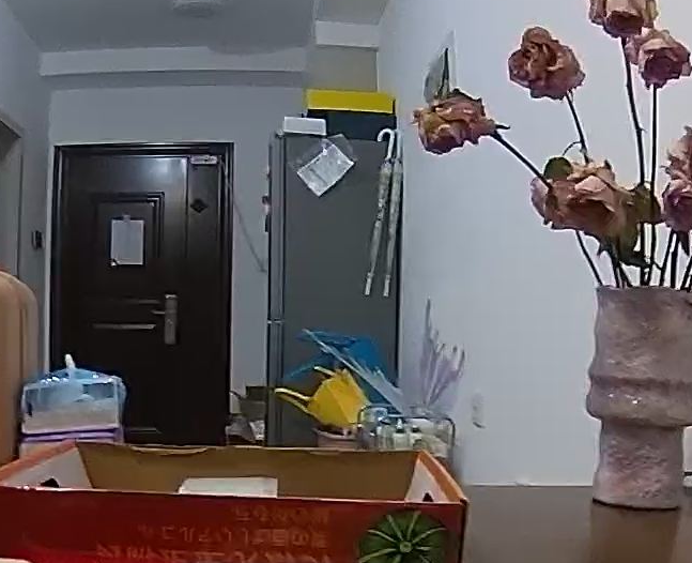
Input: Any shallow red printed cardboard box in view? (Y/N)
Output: Y.
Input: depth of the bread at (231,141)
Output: No bread in this image.
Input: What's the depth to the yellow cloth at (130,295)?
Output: Not visible.
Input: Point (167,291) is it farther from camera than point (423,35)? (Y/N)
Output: Y.
